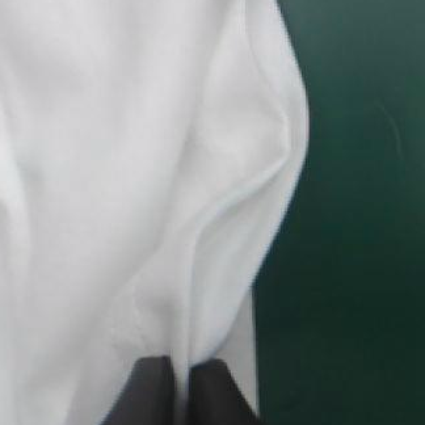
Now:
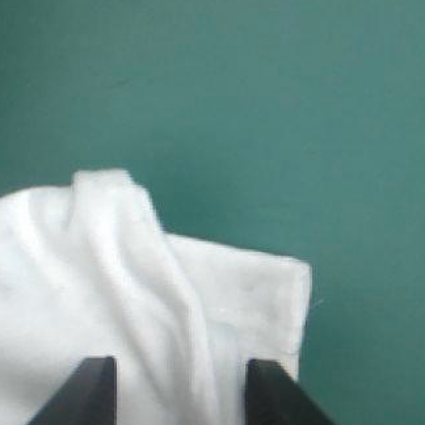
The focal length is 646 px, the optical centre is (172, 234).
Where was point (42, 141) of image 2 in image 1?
out of view
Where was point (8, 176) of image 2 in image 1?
out of view
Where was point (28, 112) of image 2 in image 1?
out of view
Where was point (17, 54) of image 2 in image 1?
out of view
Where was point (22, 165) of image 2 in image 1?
out of view
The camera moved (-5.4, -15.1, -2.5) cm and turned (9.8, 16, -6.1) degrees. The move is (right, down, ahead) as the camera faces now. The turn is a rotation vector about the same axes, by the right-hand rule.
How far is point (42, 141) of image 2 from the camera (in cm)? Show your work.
Same point in image 1: out of view, so can't triangulate
Estimated depth ≈ 17.2 cm
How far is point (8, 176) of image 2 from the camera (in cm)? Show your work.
Same point in image 1: out of view, so can't triangulate
Estimated depth ≈ 17.2 cm
